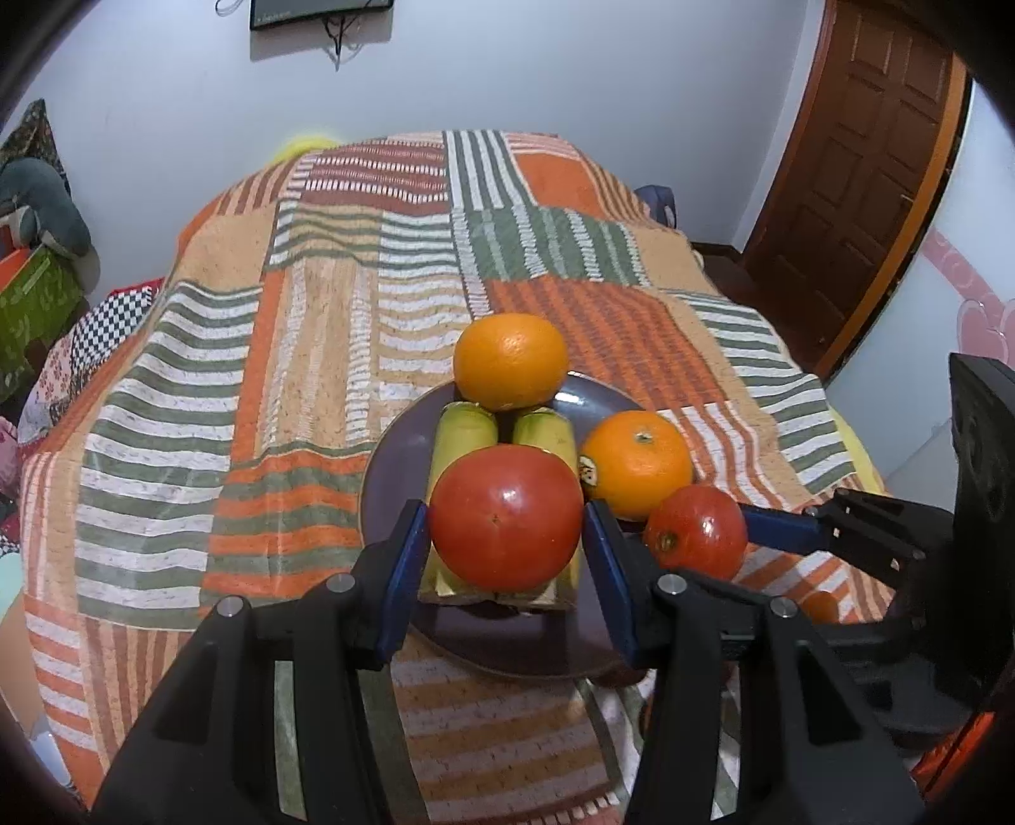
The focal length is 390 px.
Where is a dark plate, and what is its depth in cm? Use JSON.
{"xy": [495, 637], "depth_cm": 15.5}
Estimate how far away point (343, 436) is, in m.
0.221
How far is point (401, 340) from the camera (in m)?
0.277
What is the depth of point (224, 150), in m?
0.729
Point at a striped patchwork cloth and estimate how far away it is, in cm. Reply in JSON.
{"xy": [202, 471], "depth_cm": 19.4}
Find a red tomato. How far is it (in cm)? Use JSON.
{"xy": [505, 508], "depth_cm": 10.2}
